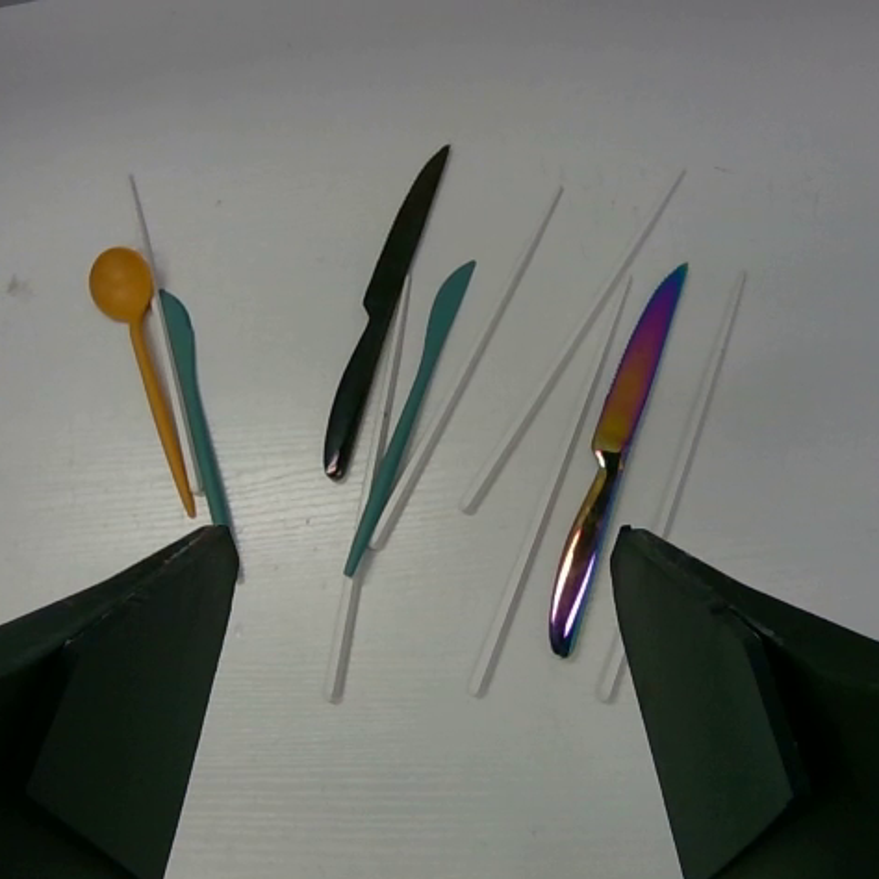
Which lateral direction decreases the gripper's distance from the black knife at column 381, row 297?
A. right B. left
B.
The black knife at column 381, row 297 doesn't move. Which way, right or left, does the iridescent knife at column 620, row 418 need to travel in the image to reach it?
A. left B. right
A.
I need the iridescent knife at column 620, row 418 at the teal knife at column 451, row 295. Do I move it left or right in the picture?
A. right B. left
B.
